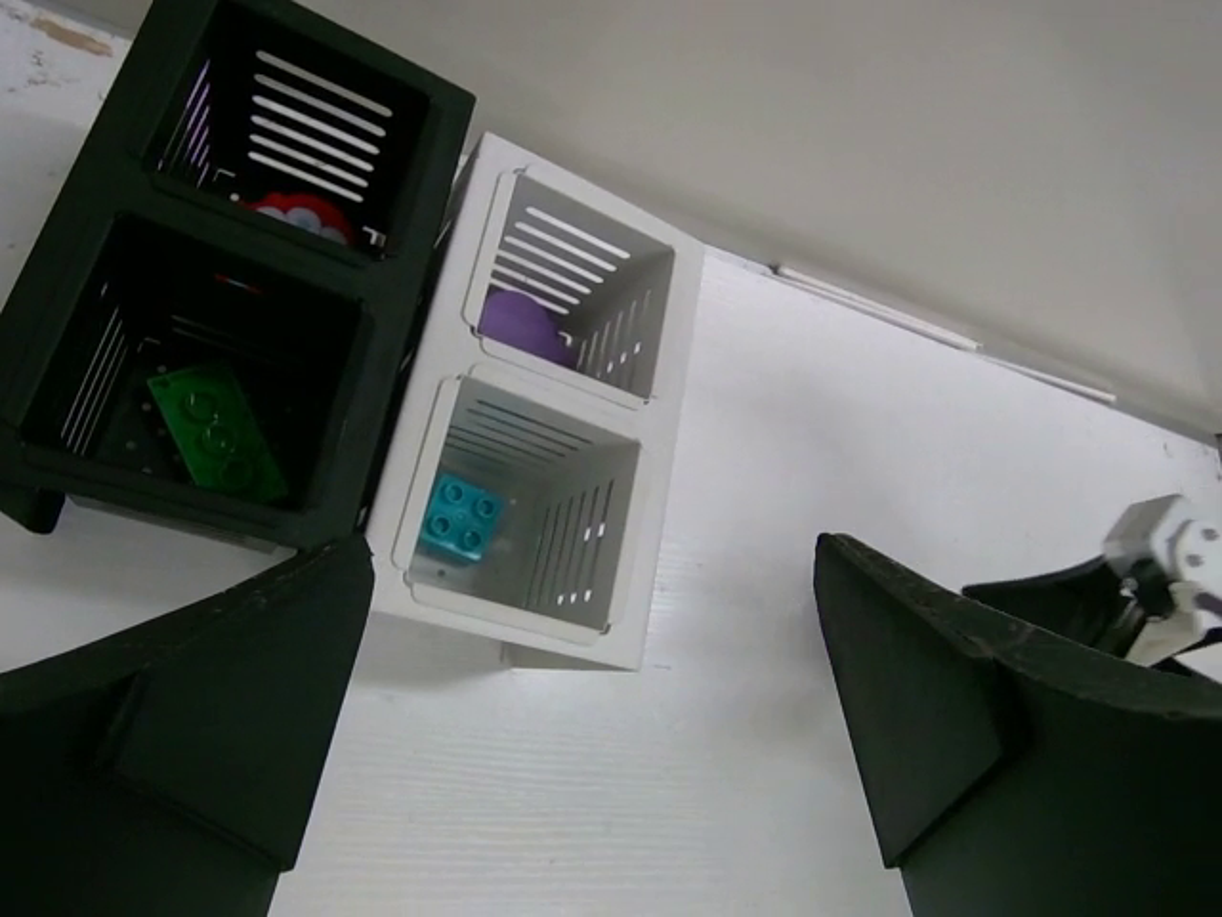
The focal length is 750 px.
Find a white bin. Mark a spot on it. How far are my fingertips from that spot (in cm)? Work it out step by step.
Where the fingertips would meet: pixel (587, 550), depth: about 14.9 cm
White bin: pixel (569, 444), depth: about 30.7 cm
Forward = object depth - fingertip depth = 30.7 - 14.9 = 15.8 cm
Right of the fingertips: about -1.3 cm
Down from the fingertips: about -2.6 cm
Distance = sqrt(forward^2 + right^2 + down^2) = sqrt(15.8^2 + (-1.3)^2 + (-2.6)^2) = 16.1 cm
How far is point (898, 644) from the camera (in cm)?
10.6
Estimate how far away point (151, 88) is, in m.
0.236
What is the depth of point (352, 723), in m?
0.340
